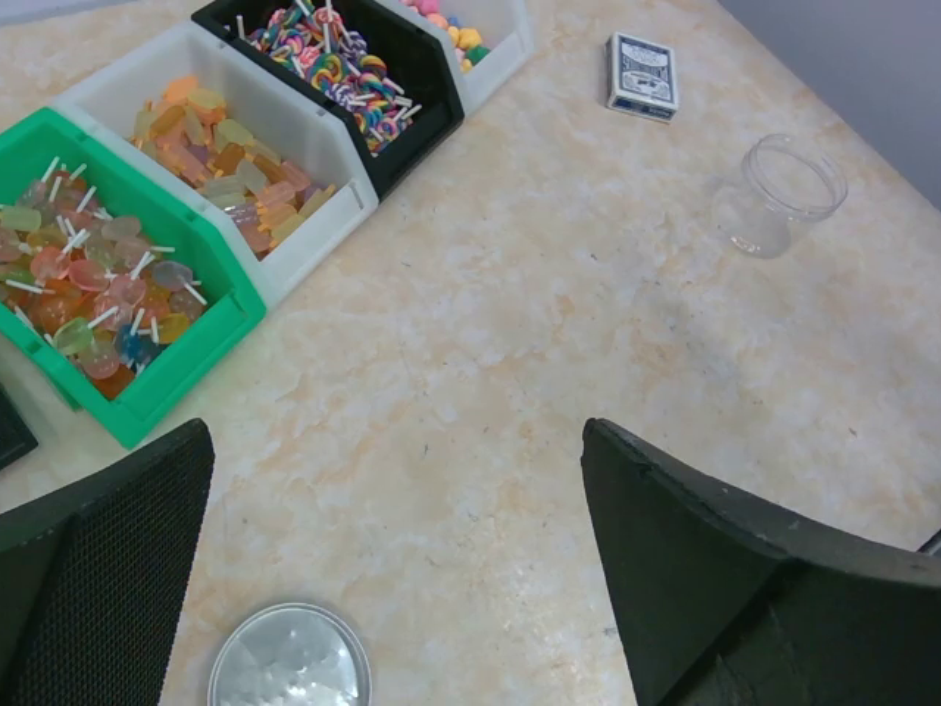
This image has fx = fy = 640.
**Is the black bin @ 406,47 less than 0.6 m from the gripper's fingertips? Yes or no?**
yes

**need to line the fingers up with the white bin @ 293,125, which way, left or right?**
left

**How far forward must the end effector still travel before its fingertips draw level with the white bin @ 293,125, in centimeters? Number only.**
32.8

